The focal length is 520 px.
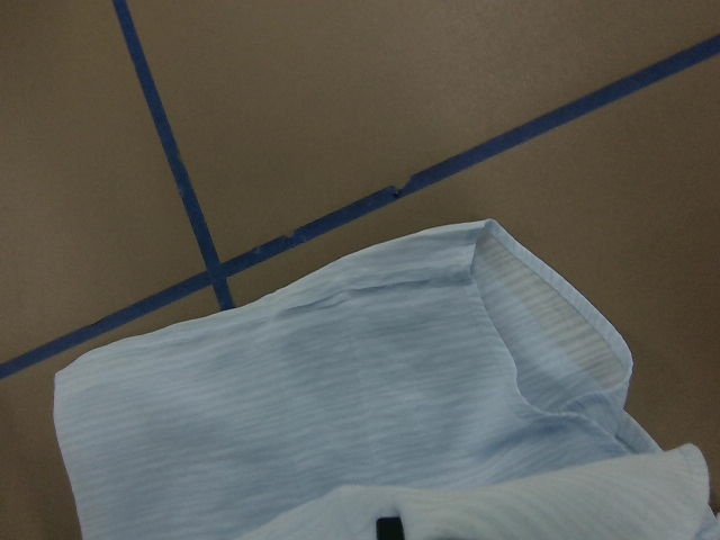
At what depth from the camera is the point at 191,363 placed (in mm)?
320

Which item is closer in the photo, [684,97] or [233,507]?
[684,97]

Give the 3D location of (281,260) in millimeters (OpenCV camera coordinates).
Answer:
(-49, -5, 321)

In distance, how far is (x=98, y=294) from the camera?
1.130ft

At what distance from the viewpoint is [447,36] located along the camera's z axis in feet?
1.034

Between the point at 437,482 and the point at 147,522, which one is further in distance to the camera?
the point at 147,522

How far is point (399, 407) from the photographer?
296 mm

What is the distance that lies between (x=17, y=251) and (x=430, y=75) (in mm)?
305

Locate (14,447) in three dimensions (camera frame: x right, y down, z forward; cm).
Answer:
(-23.2, 12.0, 34.6)

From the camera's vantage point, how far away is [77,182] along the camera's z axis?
14.19 inches

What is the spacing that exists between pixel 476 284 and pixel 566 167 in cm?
8.2

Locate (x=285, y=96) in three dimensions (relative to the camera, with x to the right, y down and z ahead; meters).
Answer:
(-0.049, -0.111, 0.334)

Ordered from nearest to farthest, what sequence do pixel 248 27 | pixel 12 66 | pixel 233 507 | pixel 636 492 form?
pixel 636 492, pixel 233 507, pixel 248 27, pixel 12 66

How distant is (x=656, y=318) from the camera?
0.893 ft

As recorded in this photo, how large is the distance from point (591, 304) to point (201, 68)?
28.6 centimetres

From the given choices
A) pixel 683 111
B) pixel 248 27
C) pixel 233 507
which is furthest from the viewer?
pixel 248 27

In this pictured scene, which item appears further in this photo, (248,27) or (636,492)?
(248,27)

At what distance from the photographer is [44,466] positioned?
0.340 metres

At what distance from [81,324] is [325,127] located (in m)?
0.207

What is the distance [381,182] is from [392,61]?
3.03 inches

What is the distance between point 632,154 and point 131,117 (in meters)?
0.318

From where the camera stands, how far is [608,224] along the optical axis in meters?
0.282

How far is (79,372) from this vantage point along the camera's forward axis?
32.8cm
